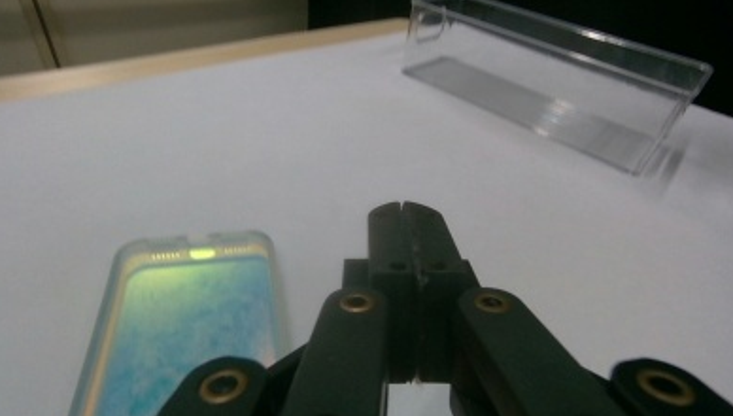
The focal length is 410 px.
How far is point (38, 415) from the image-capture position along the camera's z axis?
146 mm

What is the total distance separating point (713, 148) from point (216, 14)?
1577 mm

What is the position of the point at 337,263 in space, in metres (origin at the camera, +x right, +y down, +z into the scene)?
(-0.016, 0.030, 0.223)

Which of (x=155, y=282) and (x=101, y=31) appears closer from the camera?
(x=155, y=282)

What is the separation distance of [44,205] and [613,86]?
397 mm

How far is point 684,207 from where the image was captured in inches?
12.42

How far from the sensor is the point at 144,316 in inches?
7.15

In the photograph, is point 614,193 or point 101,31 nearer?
point 614,193

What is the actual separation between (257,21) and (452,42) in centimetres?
150.1

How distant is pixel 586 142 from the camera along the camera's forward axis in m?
0.357

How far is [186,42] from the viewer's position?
1.491m

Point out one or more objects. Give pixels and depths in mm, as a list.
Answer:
- phone case (182, 345): 173 mm

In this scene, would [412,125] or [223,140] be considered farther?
[412,125]

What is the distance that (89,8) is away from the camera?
3.989 feet

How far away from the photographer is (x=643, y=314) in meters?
0.224

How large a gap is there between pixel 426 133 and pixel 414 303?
0.287 m

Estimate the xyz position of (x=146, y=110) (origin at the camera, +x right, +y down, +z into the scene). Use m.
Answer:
(-0.170, -0.075, 0.314)

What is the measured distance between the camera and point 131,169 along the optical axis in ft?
0.849
